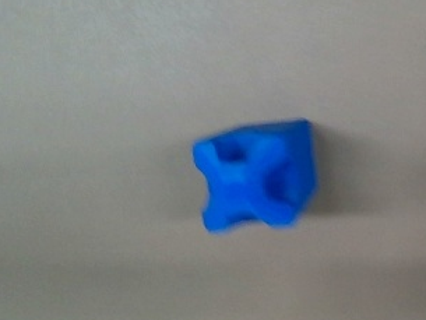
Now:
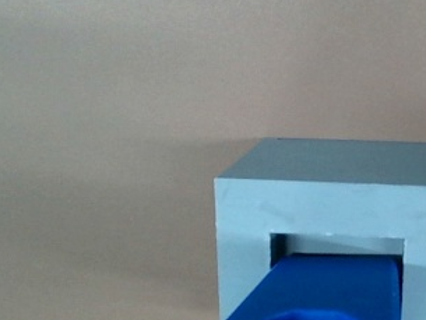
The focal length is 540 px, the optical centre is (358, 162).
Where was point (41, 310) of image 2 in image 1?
[358, 218]
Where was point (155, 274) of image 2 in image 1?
out of view
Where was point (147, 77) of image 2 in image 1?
out of view
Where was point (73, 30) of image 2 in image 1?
out of view
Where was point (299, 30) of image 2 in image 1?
out of view
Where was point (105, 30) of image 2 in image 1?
out of view
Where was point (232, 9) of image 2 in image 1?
out of view
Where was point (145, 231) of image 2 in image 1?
out of view
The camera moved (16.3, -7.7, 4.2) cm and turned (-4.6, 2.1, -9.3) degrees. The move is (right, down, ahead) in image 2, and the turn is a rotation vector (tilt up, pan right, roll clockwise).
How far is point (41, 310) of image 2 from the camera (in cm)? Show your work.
Same point in image 1: (358, 218)
Lens distortion: small
Without the rotation = (358, 218) rotated by (4.6, -2.1, 9.3) degrees = (333, 172)
Disparity in x = 333 - 41 = 292 px
Pixels from centre = 333 - 358 = -25 px
Depth = (focal length * move right - pixels from centre * move ahead) / disparity = (540 * 16.3 - (-25) * 4.2) / 292 = (8802 - (-105)) / 292 = 8907 / 292 = 30.5 cm
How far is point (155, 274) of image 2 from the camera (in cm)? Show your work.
Same point in image 1: out of view, so can't triangulate
Depth by eye: about 29.2 cm
